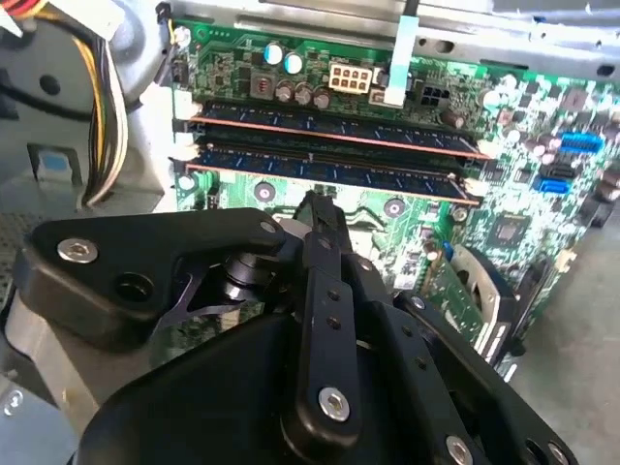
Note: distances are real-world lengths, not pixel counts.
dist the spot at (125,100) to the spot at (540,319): 29.5 centimetres
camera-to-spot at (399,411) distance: 7.3 centimetres
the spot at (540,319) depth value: 26.5 centimetres
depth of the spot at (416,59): 18.2 centimetres
